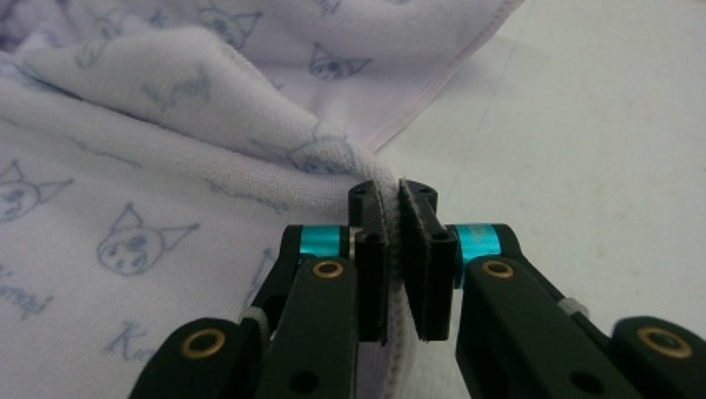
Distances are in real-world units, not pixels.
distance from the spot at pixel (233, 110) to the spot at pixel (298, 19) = 6.9cm.
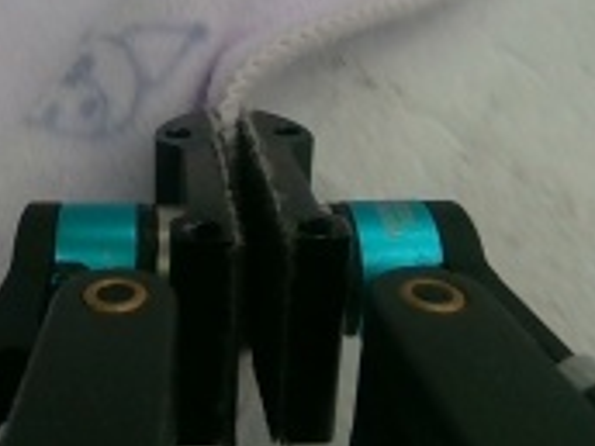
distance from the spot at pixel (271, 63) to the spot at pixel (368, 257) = 4.2cm.
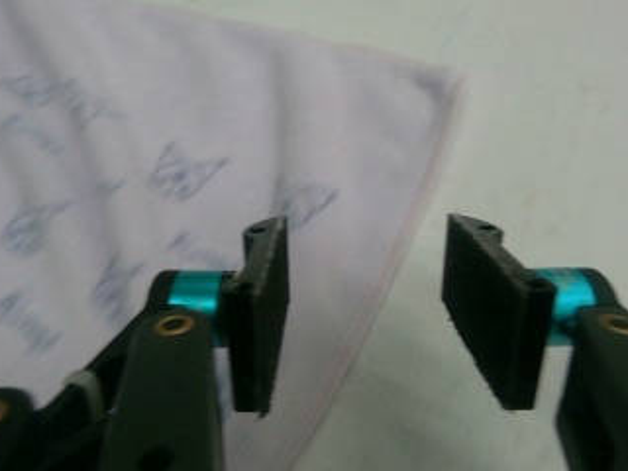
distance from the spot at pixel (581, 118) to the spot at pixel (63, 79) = 22.9cm.
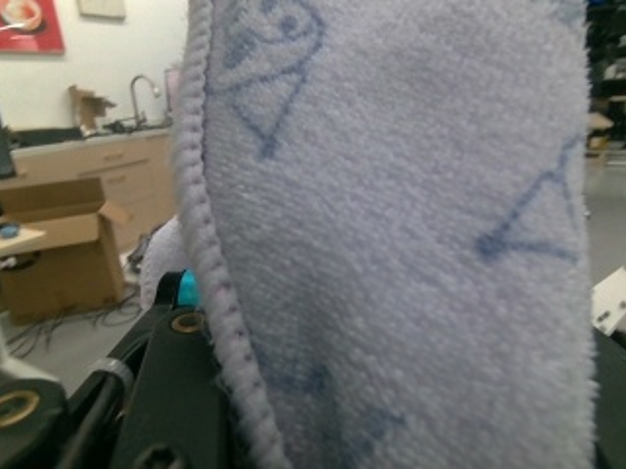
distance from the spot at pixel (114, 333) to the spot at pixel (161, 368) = 218.8cm.
